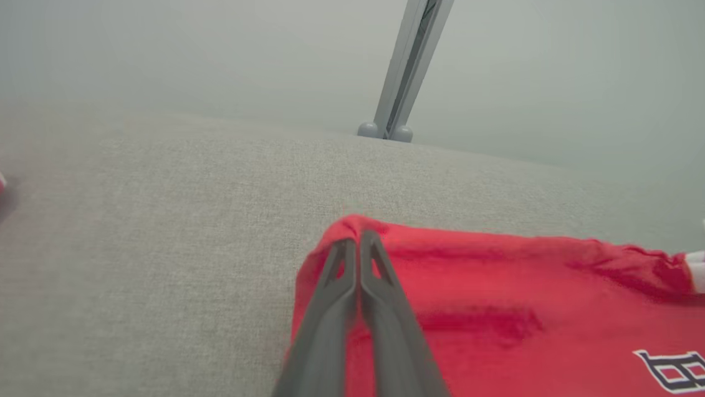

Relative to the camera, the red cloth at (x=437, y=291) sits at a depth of 169mm.
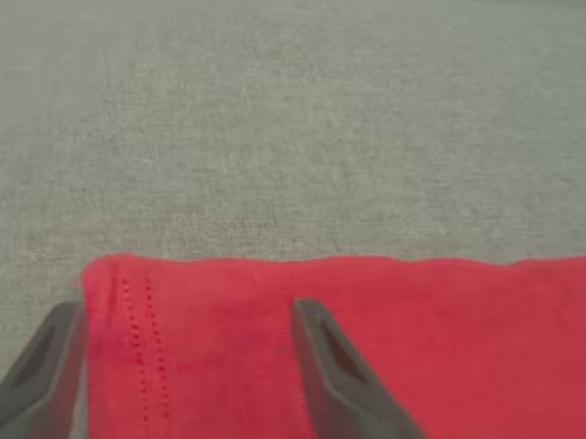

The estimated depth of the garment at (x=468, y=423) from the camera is 130mm.
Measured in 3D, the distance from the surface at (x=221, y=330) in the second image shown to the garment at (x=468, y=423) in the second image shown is 63mm.
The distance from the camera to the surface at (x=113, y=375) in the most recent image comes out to 113mm.
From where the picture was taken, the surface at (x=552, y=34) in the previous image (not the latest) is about 515mm away.
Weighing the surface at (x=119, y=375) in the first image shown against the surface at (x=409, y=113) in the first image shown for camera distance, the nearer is the surface at (x=119, y=375) in the first image shown.
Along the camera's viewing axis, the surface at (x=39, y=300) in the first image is 146mm out.
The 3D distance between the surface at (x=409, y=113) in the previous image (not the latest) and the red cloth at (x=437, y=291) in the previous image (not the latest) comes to 512mm.
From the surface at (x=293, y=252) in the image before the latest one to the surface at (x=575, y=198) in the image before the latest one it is 319mm.
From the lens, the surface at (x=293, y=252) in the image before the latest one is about 193mm away.
